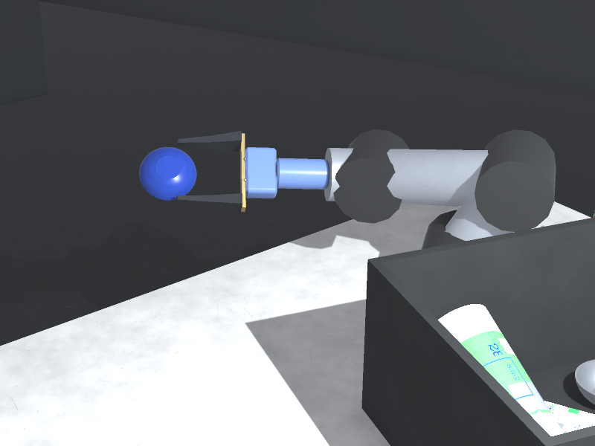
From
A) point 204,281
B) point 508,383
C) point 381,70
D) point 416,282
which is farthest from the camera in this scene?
point 381,70

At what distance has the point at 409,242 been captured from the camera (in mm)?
1961

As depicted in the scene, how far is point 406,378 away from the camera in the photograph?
54.73 inches

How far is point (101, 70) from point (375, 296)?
11.199 ft

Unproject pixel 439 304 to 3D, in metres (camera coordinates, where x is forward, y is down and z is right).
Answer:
(1.498, 0.103, 0.180)

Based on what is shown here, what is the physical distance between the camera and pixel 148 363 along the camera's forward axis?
1.628 metres

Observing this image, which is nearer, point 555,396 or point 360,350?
point 555,396

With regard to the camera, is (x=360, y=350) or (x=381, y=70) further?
(x=381, y=70)

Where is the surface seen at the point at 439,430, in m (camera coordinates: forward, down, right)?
(1.326, 0.232, 0.160)

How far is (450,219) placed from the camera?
1706 mm

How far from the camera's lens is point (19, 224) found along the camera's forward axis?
3.450 metres

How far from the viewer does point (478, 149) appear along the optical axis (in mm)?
3989

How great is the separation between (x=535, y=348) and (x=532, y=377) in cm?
4.0

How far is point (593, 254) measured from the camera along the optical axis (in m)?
1.562

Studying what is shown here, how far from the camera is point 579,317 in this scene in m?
1.601

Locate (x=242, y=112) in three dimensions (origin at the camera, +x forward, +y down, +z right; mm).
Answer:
(4273, -399, -200)

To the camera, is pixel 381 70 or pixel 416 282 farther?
pixel 381 70

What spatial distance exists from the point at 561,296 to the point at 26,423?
2.351ft

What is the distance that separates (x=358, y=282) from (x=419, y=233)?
0.206 meters

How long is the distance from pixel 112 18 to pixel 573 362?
13.203 ft

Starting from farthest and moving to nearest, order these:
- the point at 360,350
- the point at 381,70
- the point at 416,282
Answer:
the point at 381,70, the point at 360,350, the point at 416,282

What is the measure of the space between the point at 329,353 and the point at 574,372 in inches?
13.24

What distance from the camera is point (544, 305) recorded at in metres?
1.568
